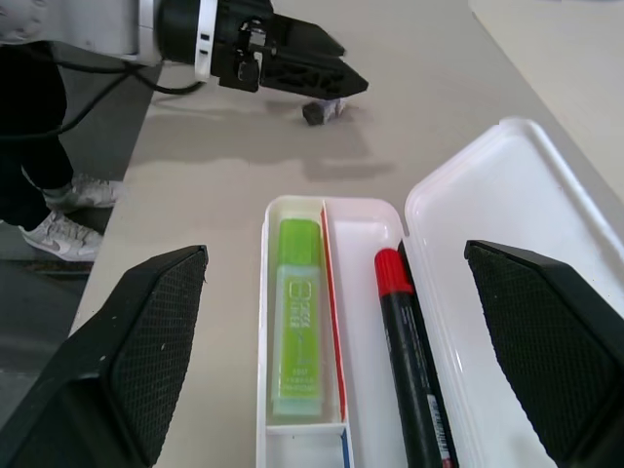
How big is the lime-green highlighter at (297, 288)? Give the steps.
Actual span ≈ 11.0 cm
Endpoints: (297, 219), (297, 415)
Apparent span = 415 − 219 = 196 px
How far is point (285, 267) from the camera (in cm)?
21.7
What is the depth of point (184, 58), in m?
0.256
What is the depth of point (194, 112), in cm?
31.9
